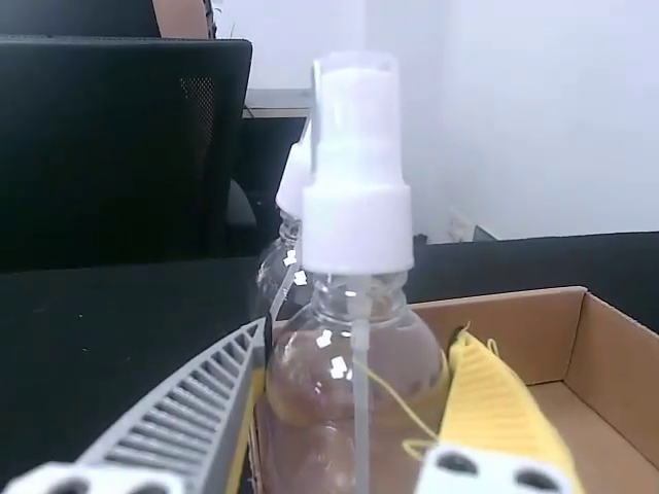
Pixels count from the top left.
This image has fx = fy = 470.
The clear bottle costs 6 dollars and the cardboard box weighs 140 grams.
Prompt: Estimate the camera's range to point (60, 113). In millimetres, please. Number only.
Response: 498

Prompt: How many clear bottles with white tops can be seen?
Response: Two bottles

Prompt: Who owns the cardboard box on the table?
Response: Can't tell from the photo

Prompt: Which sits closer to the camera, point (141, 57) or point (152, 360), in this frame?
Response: point (152, 360)

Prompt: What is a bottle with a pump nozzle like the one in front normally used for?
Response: It is normally used to spray liquid as a fine mist.

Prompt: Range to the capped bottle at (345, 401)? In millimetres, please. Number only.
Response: 105

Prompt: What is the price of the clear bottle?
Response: 6 dollars

